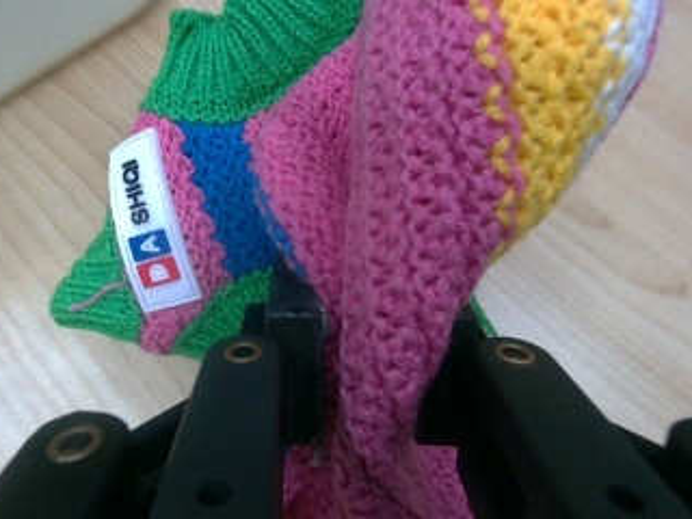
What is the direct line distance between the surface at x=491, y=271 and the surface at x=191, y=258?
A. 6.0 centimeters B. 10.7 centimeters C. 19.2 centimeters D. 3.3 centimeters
B.
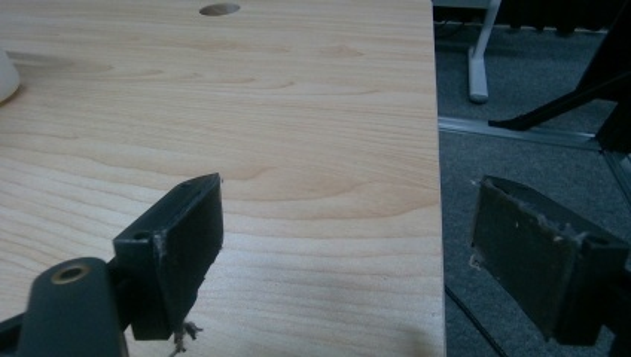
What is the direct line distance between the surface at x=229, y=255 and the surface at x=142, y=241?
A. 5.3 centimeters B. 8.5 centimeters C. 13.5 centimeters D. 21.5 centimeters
B.
